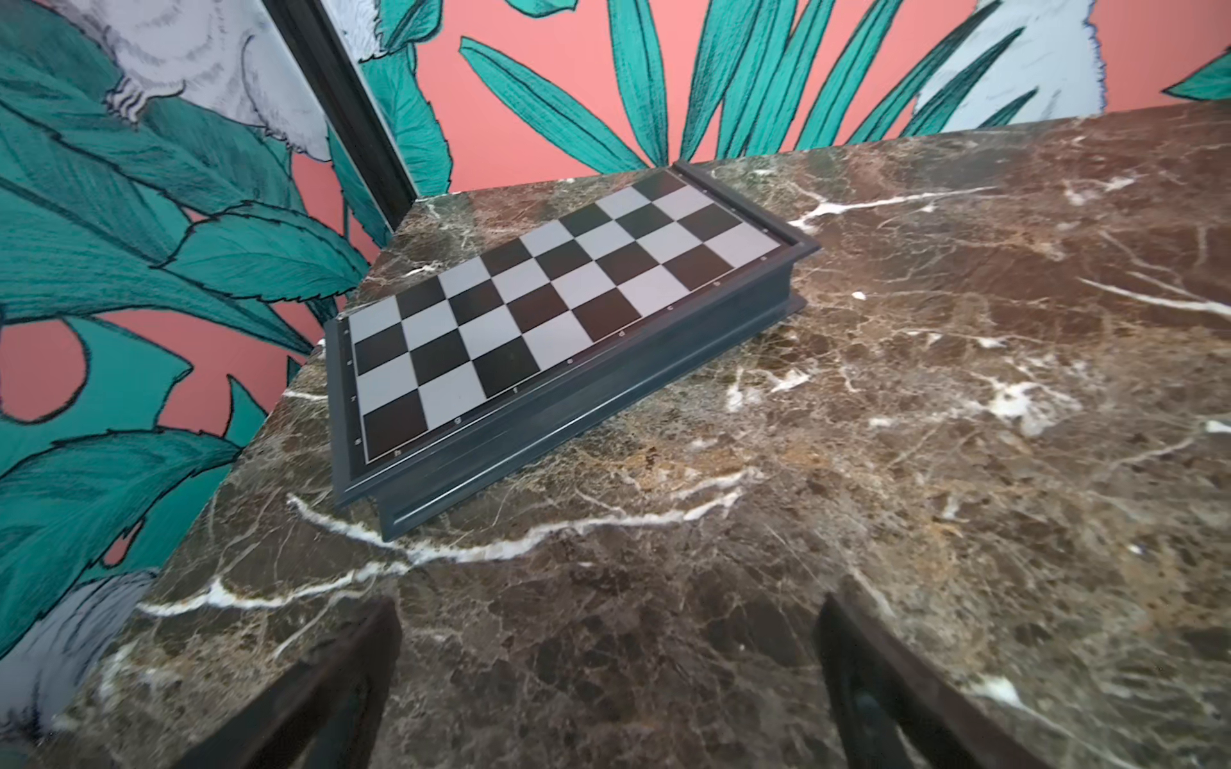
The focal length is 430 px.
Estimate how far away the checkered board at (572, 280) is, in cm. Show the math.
True size ~ 22.9 cm
Edges: (352, 397), (717, 203)
Size in the image = sqrt((717 - 352)**2 + (397 - 203)**2) = 413 px
Distance from the camera = focal length * true size / size in the image = 430 * 22.9 / 413 = 23.8 cm
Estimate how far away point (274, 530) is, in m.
0.222
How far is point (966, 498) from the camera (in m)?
0.171
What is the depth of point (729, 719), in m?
0.143
